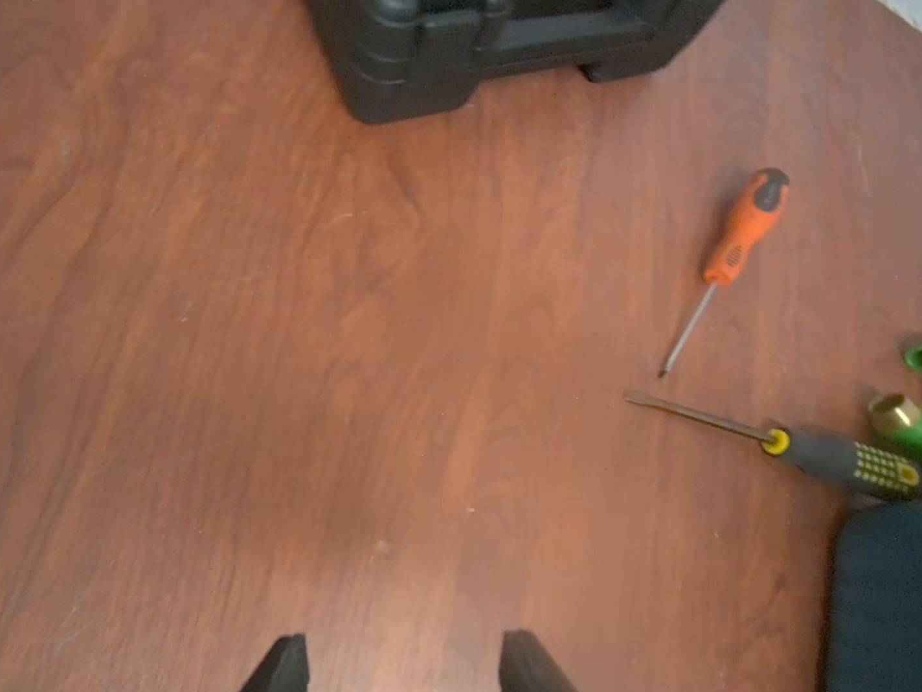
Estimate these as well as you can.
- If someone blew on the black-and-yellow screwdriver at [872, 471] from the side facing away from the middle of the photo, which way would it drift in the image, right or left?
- Left
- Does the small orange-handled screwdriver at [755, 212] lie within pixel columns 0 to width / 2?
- No
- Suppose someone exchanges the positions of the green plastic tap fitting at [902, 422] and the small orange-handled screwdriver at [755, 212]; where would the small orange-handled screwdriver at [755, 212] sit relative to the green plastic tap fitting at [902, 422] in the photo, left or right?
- Right
